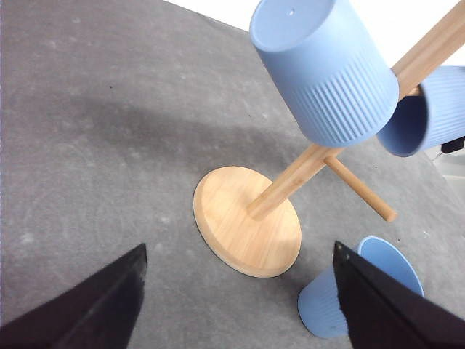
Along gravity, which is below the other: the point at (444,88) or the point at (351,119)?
the point at (351,119)
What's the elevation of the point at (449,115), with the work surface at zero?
approx. 23.3cm
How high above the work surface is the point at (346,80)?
approx. 23.3cm
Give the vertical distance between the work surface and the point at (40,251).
approx. 0.0cm
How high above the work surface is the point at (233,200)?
approx. 1.6cm
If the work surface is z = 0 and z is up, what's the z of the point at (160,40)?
approx. 0.0cm
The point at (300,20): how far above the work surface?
approx. 24.6cm
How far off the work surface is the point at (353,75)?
approx. 23.7cm
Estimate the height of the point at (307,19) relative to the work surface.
approx. 24.9cm
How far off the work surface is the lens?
approx. 29.7cm
